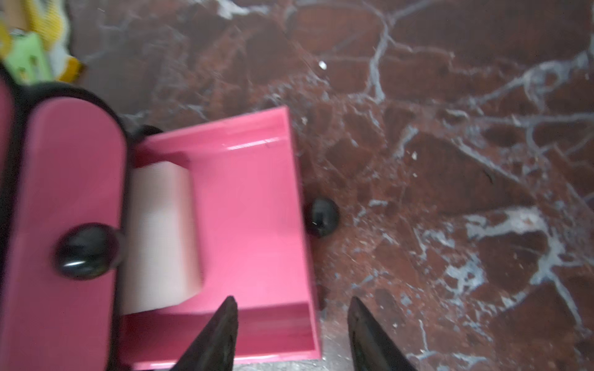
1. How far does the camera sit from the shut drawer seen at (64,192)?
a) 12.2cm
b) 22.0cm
a
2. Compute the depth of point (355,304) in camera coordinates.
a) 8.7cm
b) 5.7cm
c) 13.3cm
a
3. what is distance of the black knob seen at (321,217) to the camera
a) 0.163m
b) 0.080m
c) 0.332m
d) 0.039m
a
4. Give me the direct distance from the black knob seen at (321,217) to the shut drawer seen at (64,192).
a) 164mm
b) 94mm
a
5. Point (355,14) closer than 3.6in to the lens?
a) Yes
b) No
b
